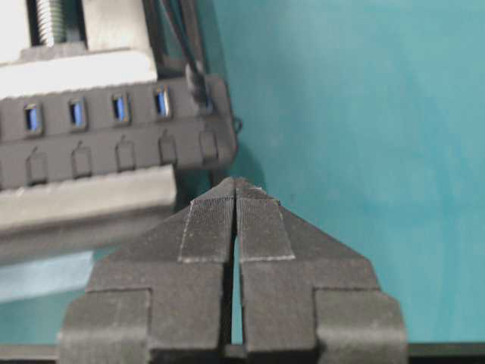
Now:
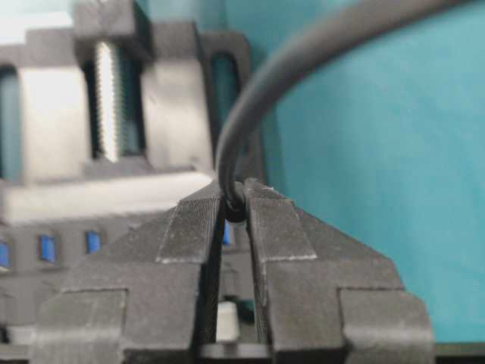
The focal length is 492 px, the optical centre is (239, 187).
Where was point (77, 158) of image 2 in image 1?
[19, 53]
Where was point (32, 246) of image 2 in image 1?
out of view
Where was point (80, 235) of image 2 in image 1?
[21, 113]
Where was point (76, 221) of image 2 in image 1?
[17, 100]
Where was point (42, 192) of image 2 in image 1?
out of view
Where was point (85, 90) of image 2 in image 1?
out of view
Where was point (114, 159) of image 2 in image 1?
[54, 45]
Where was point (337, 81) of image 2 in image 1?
out of view
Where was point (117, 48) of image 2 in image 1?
out of view
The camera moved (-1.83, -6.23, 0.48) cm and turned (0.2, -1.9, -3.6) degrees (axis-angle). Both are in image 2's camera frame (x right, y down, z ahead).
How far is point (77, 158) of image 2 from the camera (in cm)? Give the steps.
Same point in image 1: (19, 53)
Lens distortion: small
Without the rotation = (19, 53) rotated by (-0.2, 1.9, 3.6) degrees = (47, 44)
Parallax in y = 44 - 158 = -114 px
Pixels from centre = 44 - 187 = -143 px
Depth = (focal length * move down - pixels from centre * move ahead) / parallax = (492 * (-6.23) - (-143) * 0.48) / (-114) = (-3065.16 - (-68.64)) / (-114) = -2996.52 / (-114) = 26.3 cm
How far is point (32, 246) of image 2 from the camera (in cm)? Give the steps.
Same point in image 1: out of view, so can't triangulate
Depth by eye: about 22.7 cm
